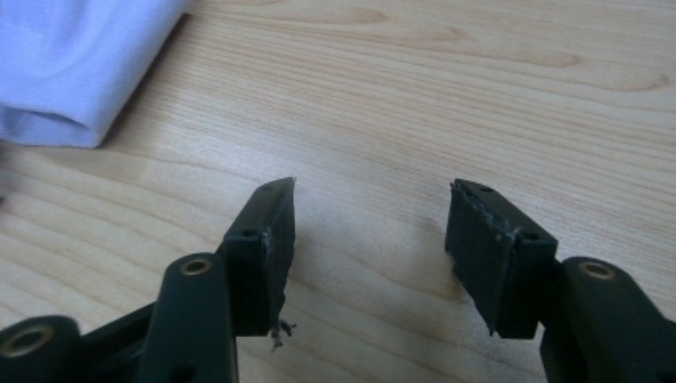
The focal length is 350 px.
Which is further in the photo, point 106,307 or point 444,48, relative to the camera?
point 444,48

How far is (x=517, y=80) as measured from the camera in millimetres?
138

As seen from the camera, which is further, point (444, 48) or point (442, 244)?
point (444, 48)

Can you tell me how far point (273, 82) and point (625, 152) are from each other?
5.26 inches

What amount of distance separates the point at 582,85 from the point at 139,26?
17.4cm

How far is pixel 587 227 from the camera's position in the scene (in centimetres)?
11.0

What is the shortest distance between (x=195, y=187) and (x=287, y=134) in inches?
1.49

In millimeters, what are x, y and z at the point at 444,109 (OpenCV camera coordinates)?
(41, -31, 133)

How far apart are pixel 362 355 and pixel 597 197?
9.3 centimetres

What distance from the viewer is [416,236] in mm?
110

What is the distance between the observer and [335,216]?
0.375 feet

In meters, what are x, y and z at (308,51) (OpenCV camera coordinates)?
(-0.012, -0.060, 0.148)

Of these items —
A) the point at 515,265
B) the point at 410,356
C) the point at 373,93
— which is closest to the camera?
the point at 515,265

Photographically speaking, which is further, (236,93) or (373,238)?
(236,93)

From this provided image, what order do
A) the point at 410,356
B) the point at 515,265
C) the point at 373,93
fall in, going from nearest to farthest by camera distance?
1. the point at 515,265
2. the point at 410,356
3. the point at 373,93

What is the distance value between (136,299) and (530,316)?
0.346 ft

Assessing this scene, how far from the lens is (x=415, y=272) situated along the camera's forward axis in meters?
0.105

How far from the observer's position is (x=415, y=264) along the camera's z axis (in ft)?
0.349

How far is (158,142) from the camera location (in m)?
0.129

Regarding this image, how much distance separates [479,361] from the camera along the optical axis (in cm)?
9.4

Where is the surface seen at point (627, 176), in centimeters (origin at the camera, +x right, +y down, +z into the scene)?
(10.0, -0.5, 11.8)

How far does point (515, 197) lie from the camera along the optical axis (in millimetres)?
116

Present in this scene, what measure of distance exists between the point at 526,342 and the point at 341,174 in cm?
7.4
